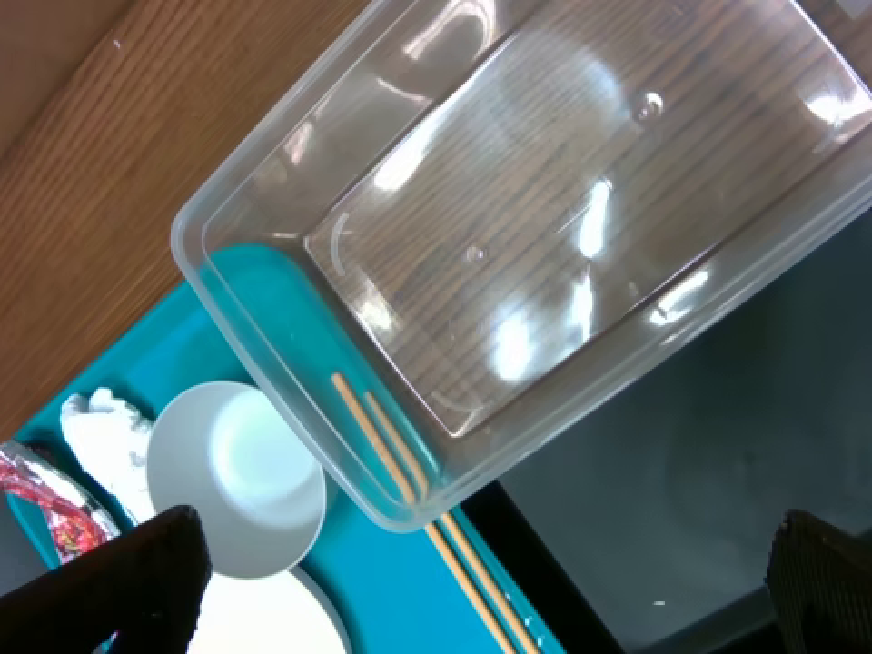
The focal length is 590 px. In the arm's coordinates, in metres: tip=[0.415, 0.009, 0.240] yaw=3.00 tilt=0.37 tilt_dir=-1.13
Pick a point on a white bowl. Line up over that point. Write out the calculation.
White bowl: pixel (233, 465)
Going straight down, the gripper lands at: (578, 336)
Offset right in the image ≈ -0.217 m
Offset up in the image ≈ -0.092 m
Image right, in the arm's axes = (cos(yaw), sin(yaw)) = (cos(3.00), sin(3.00)) = (-0.990, 0.141)
Image up, in the arm's axes = (-sin(yaw), cos(yaw)) = (-0.141, -0.990)
Move = offset right × image right + offset up × image up = -0.217 × (-0.990, 0.141) + (-0.092) × (-0.141, -0.990) = (0.228, 0.060) m
New position = tip + move = (0.415, 0.009) + (0.228, 0.060) = (0.643, 0.069) m
Distance to move = √(0.228² + 0.060²) = 0.236 m
Already lined up (within 0.02 m)? 0.236 ≥ 0.02, so no
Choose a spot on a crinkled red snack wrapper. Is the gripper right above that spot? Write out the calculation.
Crinkled red snack wrapper: pixel (11, 471)
Going straight down, the gripper lands at: (578, 336)
Offset right in the image ≈ -0.372 m
Offset up in the image ≈ -0.103 m
Image right, in the arm's axes = (cos(yaw), sin(yaw)) = (cos(3.00), sin(3.00)) = (-0.990, 0.141)
Image up, in the arm's axes = (-sin(yaw), cos(yaw)) = (-0.141, -0.990)
Move = offset right × image right + offset up × image up = -0.372 × (-0.990, 0.141) + (-0.103) × (-0.141, -0.990) = (0.383, 0.050) m
New position = tip + move = (0.415, 0.009) + (0.383, 0.050) = (0.798, 0.059) m
Distance to move = √(0.383² + 0.050²) = 0.386 m
Lined up (within 0.02 m)? 0.386 ≥ 0.02, so no
